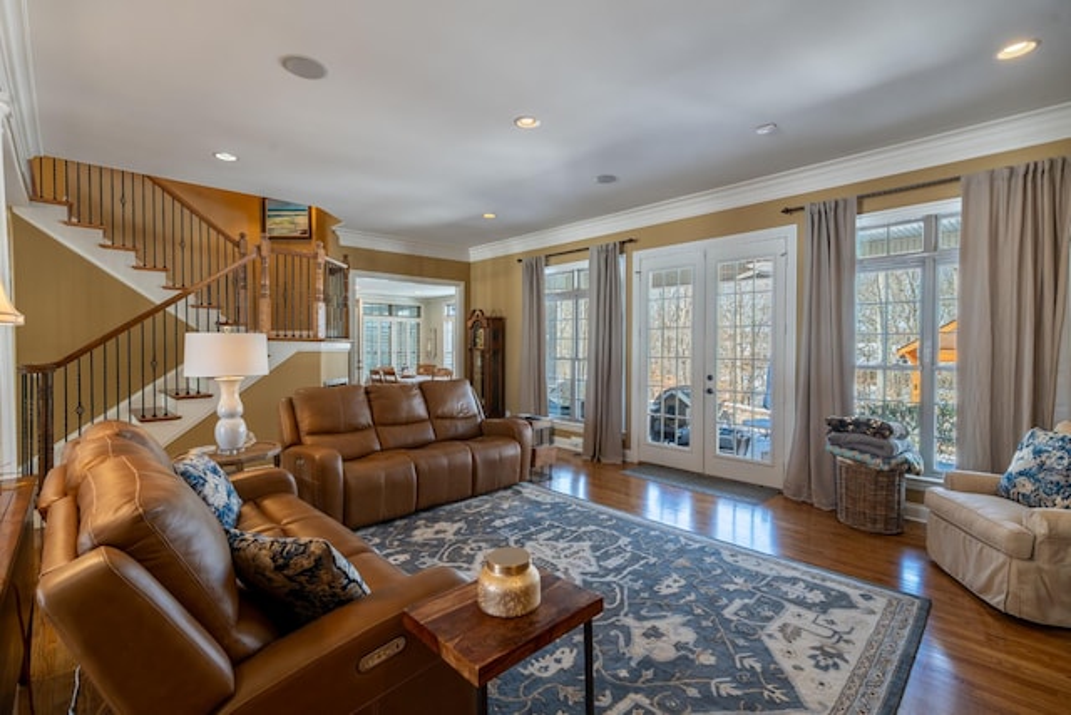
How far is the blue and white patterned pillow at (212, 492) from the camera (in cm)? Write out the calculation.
Opposite edges: (181, 456), (238, 524)
Physical span ≈ 37.0 cm
Span in the image = √((238 - 181)² + (524 - 456)²) = 89 px
Focal length ≈ 510 px
Depth = focal length · physical span / span in the image = 510 · 37.0 / 89 = 212.0 cm
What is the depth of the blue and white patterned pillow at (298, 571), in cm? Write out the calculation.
Opposite edges: (235, 573), (369, 588)
Physical span ≈ 36.3 cm
Span in the image = √((369 - 235)² + (588 - 573)²) = 135 px
Depth = focal length · physical span / span in the image = 510 · 36.3 / 135 = 137.1 cm
